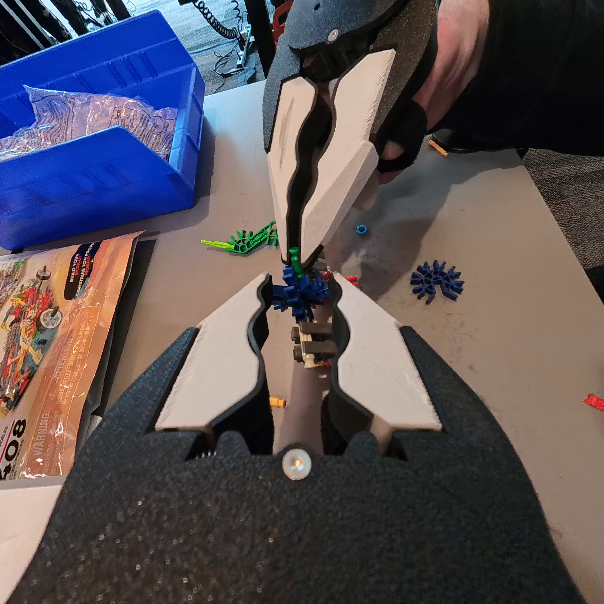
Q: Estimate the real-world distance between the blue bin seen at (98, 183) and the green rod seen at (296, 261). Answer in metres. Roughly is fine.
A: 0.24 m
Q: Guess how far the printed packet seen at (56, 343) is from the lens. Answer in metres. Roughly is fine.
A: 0.24 m
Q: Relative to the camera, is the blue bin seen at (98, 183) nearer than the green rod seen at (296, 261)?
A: no
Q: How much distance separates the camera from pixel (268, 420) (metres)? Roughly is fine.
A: 0.19 m
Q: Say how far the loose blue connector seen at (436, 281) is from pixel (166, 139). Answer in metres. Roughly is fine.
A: 0.34 m
